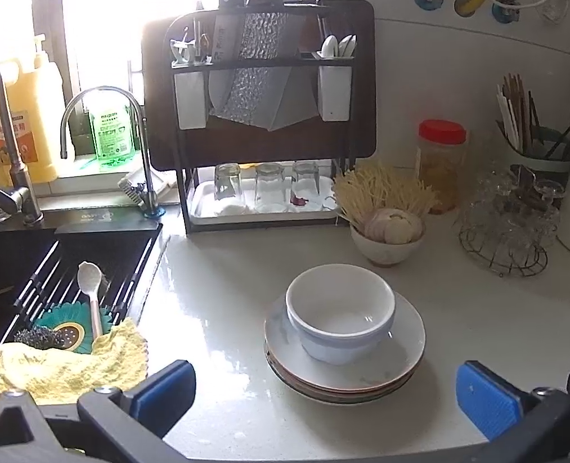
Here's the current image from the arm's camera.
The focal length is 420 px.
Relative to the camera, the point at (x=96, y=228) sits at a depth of 78 centimetres.
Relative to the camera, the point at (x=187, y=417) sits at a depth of 43 centimetres.
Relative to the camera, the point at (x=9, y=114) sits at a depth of 69 centimetres.
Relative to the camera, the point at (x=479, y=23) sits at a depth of 69 centimetres.
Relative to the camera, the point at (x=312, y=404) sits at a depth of 45 centimetres.
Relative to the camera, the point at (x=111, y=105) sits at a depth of 83 centimetres.
